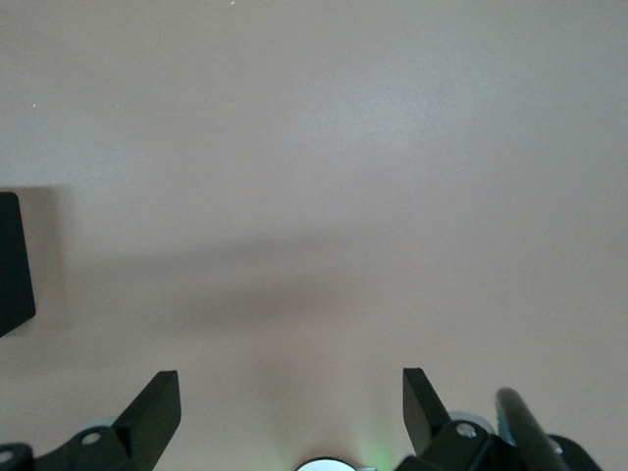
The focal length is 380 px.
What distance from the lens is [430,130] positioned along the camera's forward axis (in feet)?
1.896

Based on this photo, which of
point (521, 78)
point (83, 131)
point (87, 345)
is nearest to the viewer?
point (521, 78)

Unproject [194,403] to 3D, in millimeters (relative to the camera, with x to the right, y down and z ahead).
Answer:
(-221, 303, 684)

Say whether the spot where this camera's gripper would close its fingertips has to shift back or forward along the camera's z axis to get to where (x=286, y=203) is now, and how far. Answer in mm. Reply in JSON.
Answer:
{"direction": "forward", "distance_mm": 446}

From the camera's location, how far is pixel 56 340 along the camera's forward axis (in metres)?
0.676

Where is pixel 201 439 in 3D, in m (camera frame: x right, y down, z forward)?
(-0.212, 0.374, 0.697)

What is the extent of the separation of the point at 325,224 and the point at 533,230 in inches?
12.97

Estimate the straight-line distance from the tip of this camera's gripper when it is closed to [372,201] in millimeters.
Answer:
465

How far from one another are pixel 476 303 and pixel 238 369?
1.381 feet

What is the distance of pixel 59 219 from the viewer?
2.081 feet

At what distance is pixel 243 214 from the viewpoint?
0.617m

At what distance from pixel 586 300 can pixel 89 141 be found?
33.31 inches

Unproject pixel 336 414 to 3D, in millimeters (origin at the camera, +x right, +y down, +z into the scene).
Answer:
(35, 317, 674)

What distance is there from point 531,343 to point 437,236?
9.69 inches

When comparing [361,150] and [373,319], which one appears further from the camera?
[373,319]

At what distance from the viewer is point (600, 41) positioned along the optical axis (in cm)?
54.2

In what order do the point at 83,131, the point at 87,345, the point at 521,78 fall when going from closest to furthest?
the point at 521,78
the point at 83,131
the point at 87,345

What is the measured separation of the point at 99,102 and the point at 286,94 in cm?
29.7

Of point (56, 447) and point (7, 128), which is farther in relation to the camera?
point (56, 447)

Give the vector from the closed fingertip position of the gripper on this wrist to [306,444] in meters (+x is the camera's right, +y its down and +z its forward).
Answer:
(-0.007, 0.318, 0.524)

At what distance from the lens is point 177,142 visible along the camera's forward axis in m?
0.601

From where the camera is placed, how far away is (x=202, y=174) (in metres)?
0.608

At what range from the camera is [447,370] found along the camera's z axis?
0.648m

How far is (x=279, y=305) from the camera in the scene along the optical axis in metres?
0.642

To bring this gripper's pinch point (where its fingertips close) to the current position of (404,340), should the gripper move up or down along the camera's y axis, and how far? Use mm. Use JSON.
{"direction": "down", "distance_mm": 115}

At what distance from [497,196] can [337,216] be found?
0.826 ft
